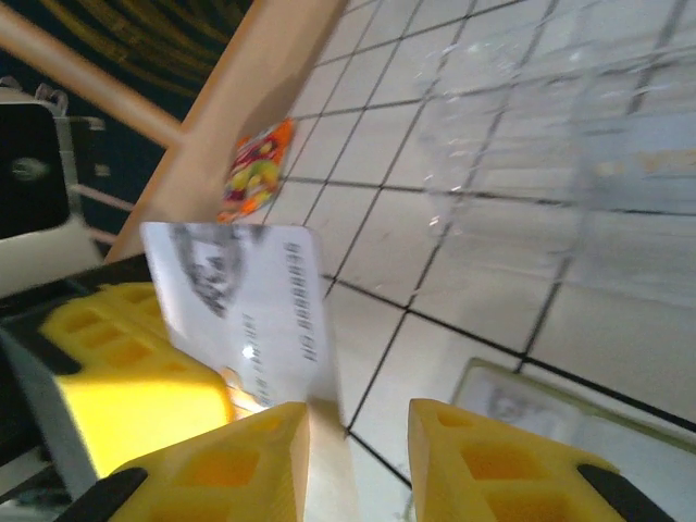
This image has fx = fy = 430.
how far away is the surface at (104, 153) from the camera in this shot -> Around 61.2 cm.
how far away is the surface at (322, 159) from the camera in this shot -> Around 52.4 cm.
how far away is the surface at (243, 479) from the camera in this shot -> Around 7.2 cm.
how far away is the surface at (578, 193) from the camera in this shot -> Around 26.6 cm.
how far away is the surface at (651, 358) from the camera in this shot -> Around 20.4 cm.
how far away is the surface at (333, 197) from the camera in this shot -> Around 46.9 cm.
